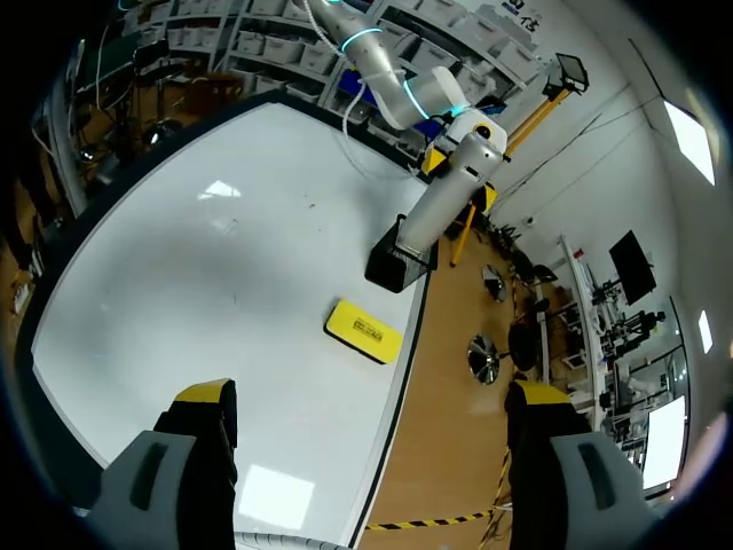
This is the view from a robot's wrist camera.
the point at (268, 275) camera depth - 0.326 m
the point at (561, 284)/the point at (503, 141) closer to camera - the point at (503, 141)
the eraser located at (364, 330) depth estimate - 0.338 m
